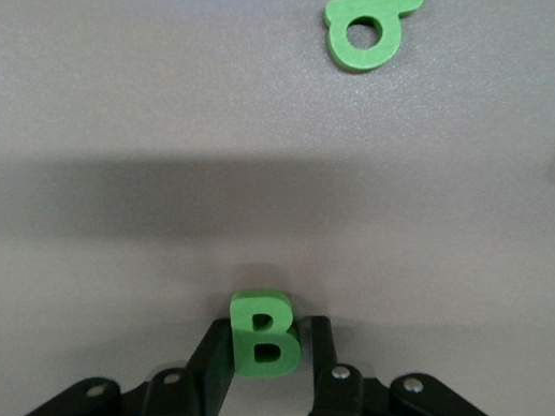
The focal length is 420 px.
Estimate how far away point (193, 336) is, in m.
0.154
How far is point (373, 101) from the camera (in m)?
0.144
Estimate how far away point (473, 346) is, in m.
0.158
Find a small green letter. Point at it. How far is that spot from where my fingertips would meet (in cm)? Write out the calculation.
Where the fingertips would meet: pixel (271, 340), depth ≈ 16.4 cm
Small green letter: pixel (261, 316), depth ≈ 14.9 cm
Ahead = object depth - fingertip depth = 14.9 - 16.4 = -1.5 cm
Right of the fingertips ≈ -0.3 cm
Down from the fingertips ≈ -1.4 cm
Straight-line distance = √(ahead² + right² + down²) = √((-1.5)² + (-0.3)² + (-1.4)²) = 2.1 cm
